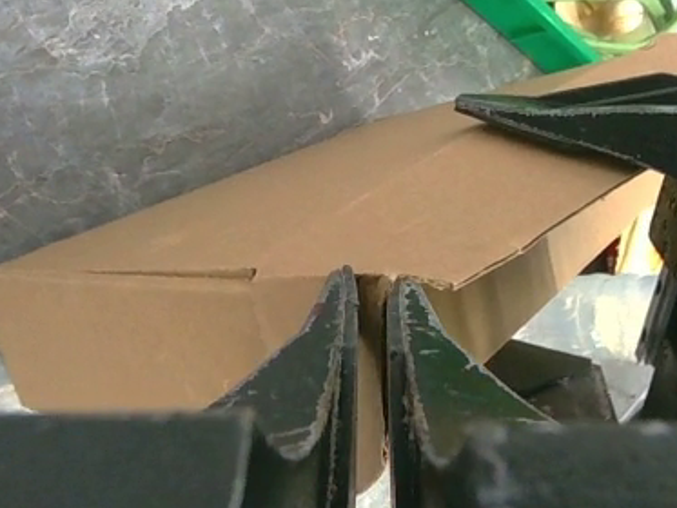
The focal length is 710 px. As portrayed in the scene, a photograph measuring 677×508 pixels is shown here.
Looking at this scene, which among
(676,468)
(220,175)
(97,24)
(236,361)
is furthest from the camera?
(220,175)

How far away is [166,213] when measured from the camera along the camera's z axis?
312 mm

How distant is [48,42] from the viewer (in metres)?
0.331

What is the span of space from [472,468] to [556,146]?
7.88 inches

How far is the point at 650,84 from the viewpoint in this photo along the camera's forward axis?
0.229 metres

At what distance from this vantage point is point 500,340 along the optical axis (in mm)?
239

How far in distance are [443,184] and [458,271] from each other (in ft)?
0.192

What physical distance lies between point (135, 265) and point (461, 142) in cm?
11.7

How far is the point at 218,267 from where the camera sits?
7.54 inches

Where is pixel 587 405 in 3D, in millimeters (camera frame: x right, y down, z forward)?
(87, 53, 250)

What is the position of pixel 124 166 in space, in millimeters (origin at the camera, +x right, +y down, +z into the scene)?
(-106, -44, 358)

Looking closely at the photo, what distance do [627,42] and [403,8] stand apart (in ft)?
0.687

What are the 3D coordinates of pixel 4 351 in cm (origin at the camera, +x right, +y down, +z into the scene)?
(-13.8, 4.0, 30.7)

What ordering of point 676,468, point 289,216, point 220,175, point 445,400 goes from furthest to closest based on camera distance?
point 220,175, point 289,216, point 445,400, point 676,468

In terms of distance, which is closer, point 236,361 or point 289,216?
point 236,361

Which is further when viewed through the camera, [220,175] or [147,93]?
[220,175]

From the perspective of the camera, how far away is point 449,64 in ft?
1.730

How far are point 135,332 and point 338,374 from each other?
14.4 centimetres

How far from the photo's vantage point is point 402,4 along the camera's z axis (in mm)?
491

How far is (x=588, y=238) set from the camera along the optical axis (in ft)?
0.925

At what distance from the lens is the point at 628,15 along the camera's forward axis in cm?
55.9

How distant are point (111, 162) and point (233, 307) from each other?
0.651ft

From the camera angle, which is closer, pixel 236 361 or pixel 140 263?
pixel 236 361
